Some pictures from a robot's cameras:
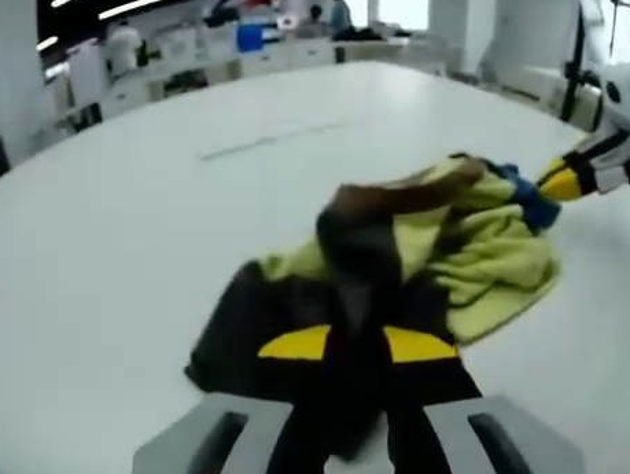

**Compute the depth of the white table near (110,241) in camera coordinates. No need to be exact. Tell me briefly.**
The depth of the white table near (110,241) is 264 mm.

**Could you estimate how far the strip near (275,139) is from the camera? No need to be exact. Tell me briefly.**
The depth of the strip near (275,139) is 419 mm.

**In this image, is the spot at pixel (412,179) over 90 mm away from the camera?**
Yes.

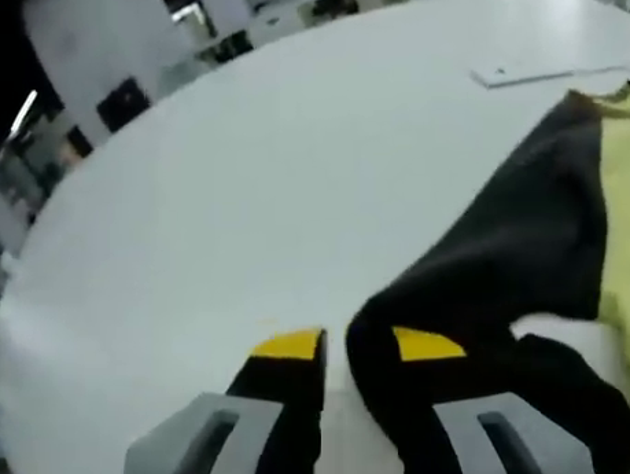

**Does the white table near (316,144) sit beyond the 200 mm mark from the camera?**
Yes.

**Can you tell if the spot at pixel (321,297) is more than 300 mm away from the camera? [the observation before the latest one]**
No.

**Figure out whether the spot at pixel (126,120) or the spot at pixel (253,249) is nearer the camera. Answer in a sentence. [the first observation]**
Of the spot at pixel (253,249) and the spot at pixel (126,120), the one in front from the camera's view is the spot at pixel (253,249).

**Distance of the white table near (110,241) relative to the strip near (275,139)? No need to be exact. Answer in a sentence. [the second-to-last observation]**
In the real scene, the strip near (275,139) and the white table near (110,241) are separated by 274 mm, point to point.

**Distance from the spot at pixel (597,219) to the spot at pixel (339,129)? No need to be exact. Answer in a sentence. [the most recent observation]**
The actual distance between the spot at pixel (339,129) and the spot at pixel (597,219) is close to 245 mm.

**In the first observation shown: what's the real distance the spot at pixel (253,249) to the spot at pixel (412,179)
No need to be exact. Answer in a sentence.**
The spot at pixel (253,249) and the spot at pixel (412,179) sit about 140 mm from each other.

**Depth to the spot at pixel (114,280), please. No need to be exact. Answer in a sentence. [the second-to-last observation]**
The spot at pixel (114,280) appears at a camera distance of 220 mm.

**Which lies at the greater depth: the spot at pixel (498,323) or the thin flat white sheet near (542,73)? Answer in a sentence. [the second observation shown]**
For the spot at pixel (498,323) versus the thin flat white sheet near (542,73), the deeper object is the thin flat white sheet near (542,73).

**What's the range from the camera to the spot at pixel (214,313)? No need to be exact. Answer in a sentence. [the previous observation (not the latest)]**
In camera coordinates, the spot at pixel (214,313) has a depth of 156 mm.

